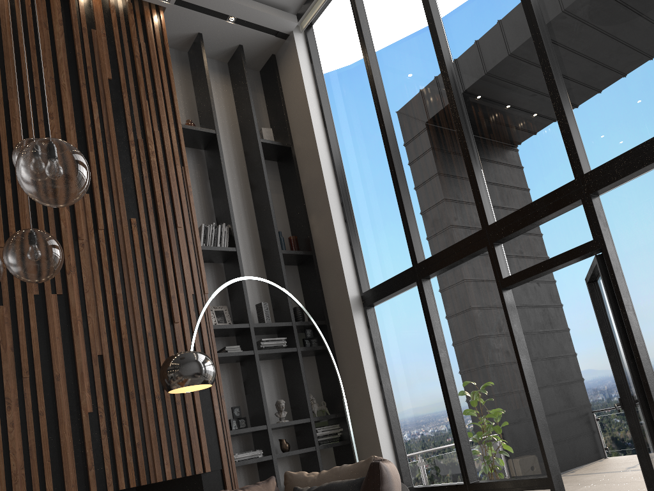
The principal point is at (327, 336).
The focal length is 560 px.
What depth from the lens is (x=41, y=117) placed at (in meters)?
4.80

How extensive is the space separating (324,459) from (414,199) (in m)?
2.88

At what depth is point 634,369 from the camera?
3808mm

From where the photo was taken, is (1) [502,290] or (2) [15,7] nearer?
(1) [502,290]

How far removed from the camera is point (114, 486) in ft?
14.3

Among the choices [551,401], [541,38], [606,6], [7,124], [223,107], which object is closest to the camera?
[606,6]

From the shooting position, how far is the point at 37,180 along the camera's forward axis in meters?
1.87

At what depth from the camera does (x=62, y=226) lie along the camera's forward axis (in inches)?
182

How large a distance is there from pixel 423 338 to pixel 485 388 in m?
0.83

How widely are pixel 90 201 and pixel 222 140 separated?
2104mm

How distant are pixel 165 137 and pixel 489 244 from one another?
128 inches

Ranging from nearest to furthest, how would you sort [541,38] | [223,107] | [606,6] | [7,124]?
[606,6]
[541,38]
[7,124]
[223,107]

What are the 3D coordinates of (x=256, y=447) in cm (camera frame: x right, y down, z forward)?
(-71, 111, 561)

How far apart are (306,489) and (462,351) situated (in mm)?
2008

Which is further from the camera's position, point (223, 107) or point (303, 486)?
point (223, 107)

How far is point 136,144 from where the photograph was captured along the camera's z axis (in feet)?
17.3

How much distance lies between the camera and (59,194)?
191 cm

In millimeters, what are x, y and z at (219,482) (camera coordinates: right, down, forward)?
(-936, 1266, 4860)

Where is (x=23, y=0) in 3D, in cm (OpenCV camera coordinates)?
(-272, -301, 501)

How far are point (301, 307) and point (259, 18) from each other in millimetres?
3723

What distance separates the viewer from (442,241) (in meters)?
5.16

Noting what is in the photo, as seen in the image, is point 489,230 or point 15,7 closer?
point 489,230

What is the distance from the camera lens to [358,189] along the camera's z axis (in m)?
6.10
